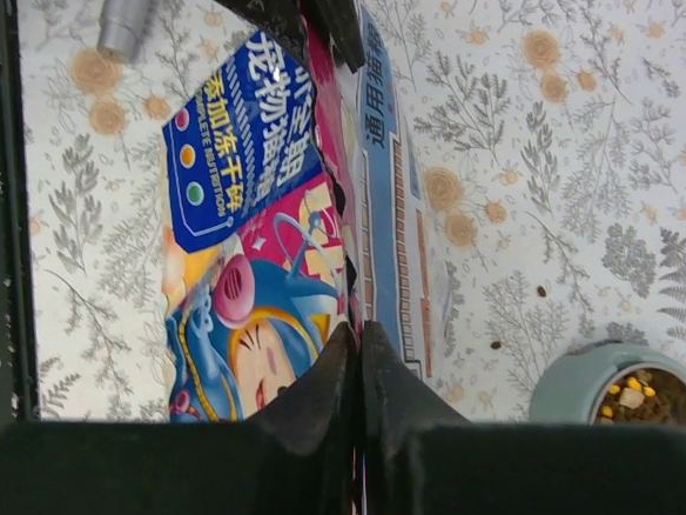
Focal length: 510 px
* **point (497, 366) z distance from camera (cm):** 44.0
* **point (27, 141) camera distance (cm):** 40.5
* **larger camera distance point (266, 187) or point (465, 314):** point (465, 314)
